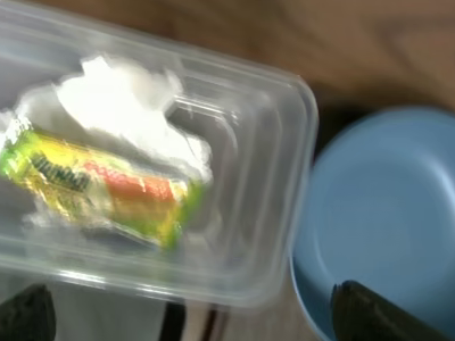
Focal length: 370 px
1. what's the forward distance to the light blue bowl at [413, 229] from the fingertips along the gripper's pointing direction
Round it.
8 in ahead.
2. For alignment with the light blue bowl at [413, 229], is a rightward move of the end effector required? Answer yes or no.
Yes.
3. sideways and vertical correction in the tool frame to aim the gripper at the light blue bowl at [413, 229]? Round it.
Move 8 in to the right and 5 in down.
